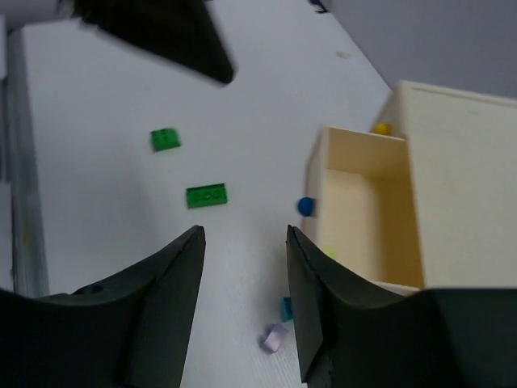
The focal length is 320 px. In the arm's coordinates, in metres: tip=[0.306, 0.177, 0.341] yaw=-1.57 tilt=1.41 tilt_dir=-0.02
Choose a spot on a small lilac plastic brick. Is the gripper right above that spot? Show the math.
Small lilac plastic brick: at (275, 335)
Going straight down, the gripper lands at: (226, 330)
Error right in the image: about 0.063 m
Error up in the image: about -0.009 m
Image right, in the arm's axes = (cos(yaw), sin(yaw)) = (cos(-1.57), sin(-1.57)) = (0.001, -1.000)
Image up, in the arm's axes = (-sin(yaw), cos(yaw)) = (1.000, 0.001)
Move = error right * image right + error up * image up = 0.063 * (0.001, -1.000) + (-0.009) * (1.000, 0.001) = (-0.009, -0.063) m
New position = tip + move = (0.306, 0.177) + (-0.009, -0.063) = (0.297, 0.114) m
Distance to move = sqrt((-0.009)^2 + (-0.063)^2) = 0.064 m
Lined up (within 0.02 m)? 0.064 >= 0.02, so no
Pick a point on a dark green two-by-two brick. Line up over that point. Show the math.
Dark green two-by-two brick: at (203, 196)
Going straight down, the gripper lands at: (226, 330)
Error right in the image: about -0.047 m
Error up in the image: about 0.198 m
Image right, in the arm's axes = (cos(yaw), sin(yaw)) = (cos(-1.57), sin(-1.57)) = (0.001, -1.000)
Image up, in the arm's axes = (-sin(yaw), cos(yaw)) = (1.000, 0.001)
Move = error right * image right + error up * image up = -0.047 * (0.001, -1.000) + 0.198 * (1.000, 0.001) = (0.198, 0.047) m
New position = tip + move = (0.306, 0.177) + (0.198, 0.047) = (0.504, 0.224) m
Distance to move = sqrt(0.198^2 + 0.047^2) = 0.204 m
Lined up before the move (within 0.02 m)? 0.204 >= 0.02, so no
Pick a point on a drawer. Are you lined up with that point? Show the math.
Drawer: at (415, 209)
Going straight down, the gripper lands at: (226, 330)
Error right in the image: about 0.154 m
Error up in the image: about 0.070 m
Image right, in the arm's axes = (cos(yaw), sin(yaw)) = (cos(-1.57), sin(-1.57)) = (0.001, -1.000)
Image up, in the arm's axes = (-sin(yaw), cos(yaw)) = (1.000, 0.001)
Move = error right * image right + error up * image up = 0.154 * (0.001, -1.000) + 0.070 * (1.000, 0.001) = (0.070, -0.154) m
New position = tip + move = (0.306, 0.177) + (0.070, -0.154) = (0.376, 0.023) m
Distance to move = sqrt(0.070^2 + (-0.154)^2) = 0.169 m
Lined up (within 0.02 m)? 0.169 >= 0.02, so no
